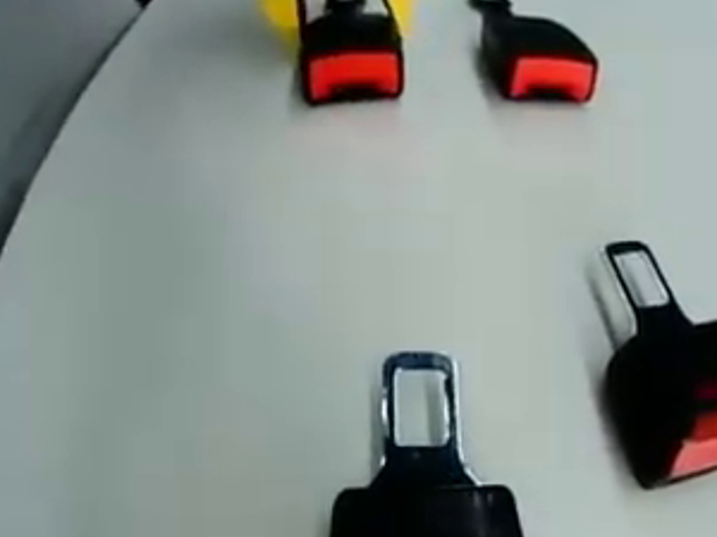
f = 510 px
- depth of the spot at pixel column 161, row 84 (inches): 11
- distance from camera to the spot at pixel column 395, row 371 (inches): 6
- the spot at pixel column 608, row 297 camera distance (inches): 7
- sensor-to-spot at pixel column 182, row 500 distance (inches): 5
